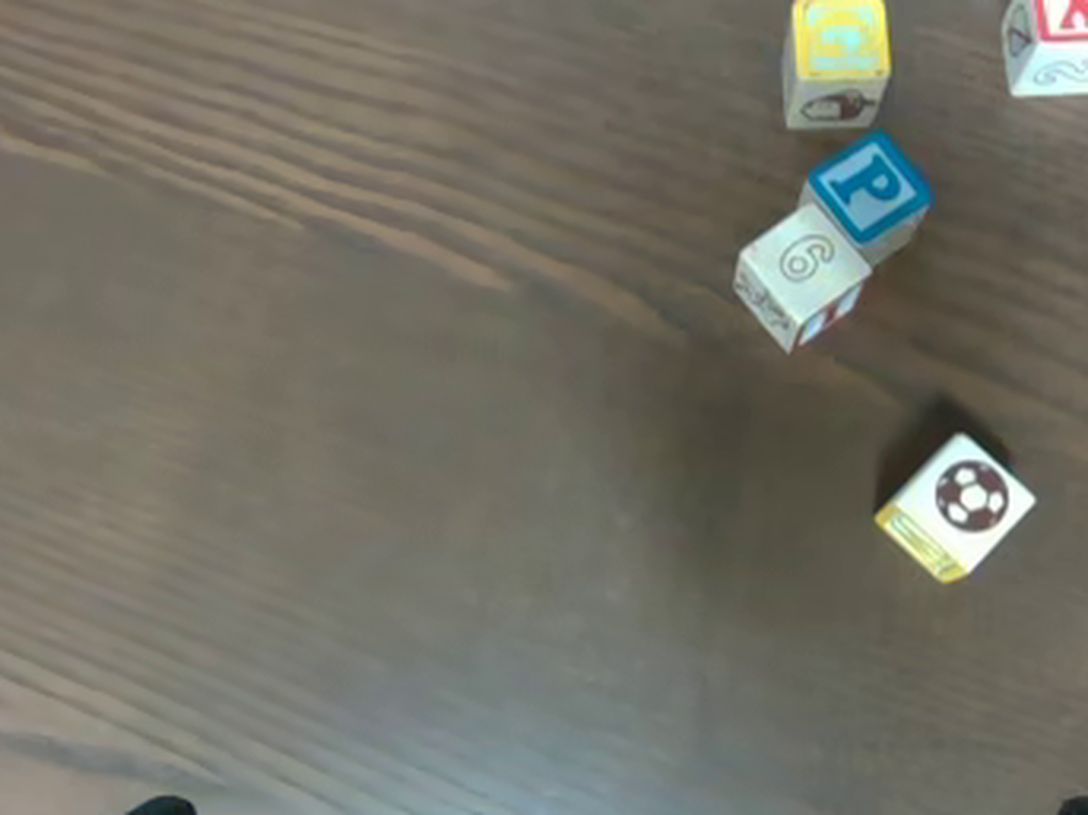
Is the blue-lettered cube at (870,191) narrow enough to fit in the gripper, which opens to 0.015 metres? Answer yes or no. No.
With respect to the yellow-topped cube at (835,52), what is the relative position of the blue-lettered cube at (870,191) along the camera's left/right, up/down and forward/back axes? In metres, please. 0.008 metres to the right; 0.048 metres down; 0.010 metres back.
